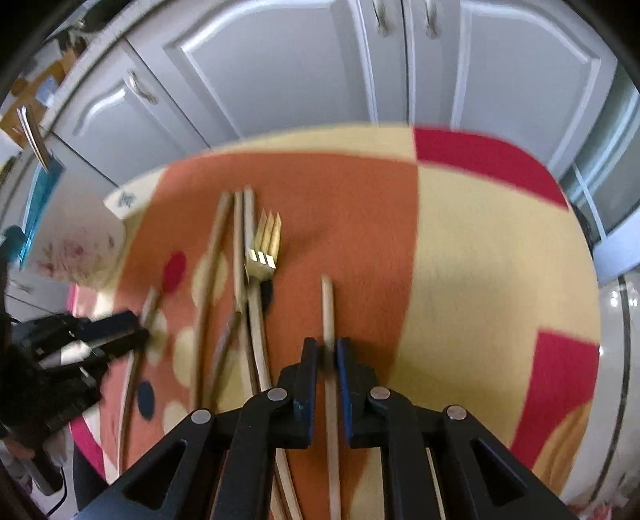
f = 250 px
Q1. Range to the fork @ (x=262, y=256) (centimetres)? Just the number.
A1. 13.9

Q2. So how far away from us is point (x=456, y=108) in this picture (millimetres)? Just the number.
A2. 317

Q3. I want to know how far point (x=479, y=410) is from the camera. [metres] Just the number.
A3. 0.099

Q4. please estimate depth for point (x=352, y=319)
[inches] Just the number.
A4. 5.1

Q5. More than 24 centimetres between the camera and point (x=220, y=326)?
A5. No.

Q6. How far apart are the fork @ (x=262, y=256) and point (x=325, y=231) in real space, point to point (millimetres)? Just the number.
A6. 41

